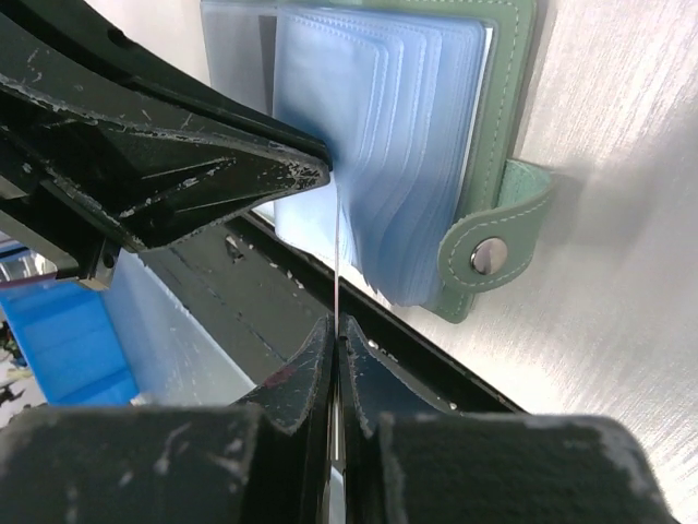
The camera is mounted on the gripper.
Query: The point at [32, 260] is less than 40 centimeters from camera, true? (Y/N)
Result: N
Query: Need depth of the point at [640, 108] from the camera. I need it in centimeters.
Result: roughly 9.7 centimeters
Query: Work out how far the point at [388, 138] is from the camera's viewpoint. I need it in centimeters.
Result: roughly 14.1 centimeters
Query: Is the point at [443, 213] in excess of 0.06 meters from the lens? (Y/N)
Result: Y
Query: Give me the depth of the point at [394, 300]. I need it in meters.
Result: roughly 0.164 meters
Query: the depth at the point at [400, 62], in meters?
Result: roughly 0.128 meters
